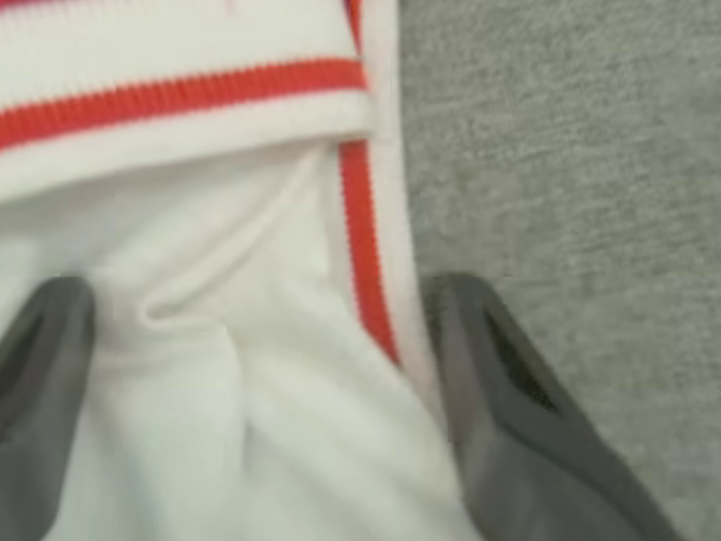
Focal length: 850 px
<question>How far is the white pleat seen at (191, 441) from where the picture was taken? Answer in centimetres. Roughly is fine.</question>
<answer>9 cm</answer>
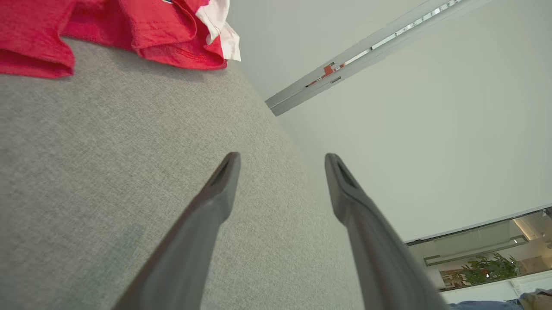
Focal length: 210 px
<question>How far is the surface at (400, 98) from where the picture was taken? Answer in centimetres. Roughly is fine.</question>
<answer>66 cm</answer>
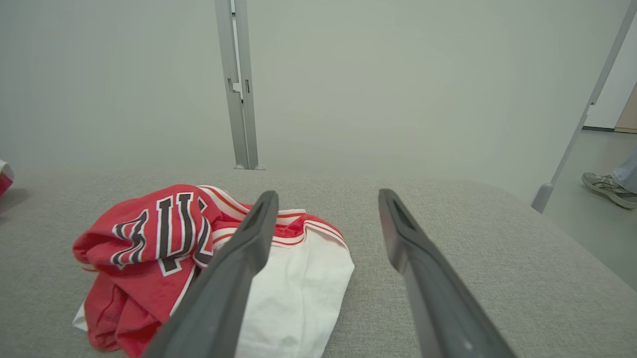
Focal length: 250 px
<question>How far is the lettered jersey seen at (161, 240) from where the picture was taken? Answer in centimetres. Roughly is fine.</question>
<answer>17 cm</answer>
